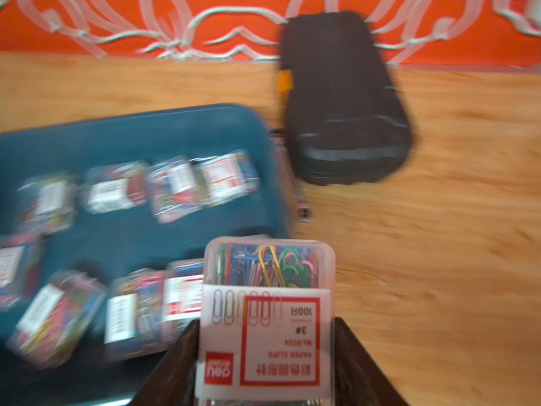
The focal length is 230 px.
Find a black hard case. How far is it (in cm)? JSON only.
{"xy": [340, 106], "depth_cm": 26.7}
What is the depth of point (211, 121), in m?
0.280
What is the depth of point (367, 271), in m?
0.257
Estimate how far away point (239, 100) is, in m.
0.372
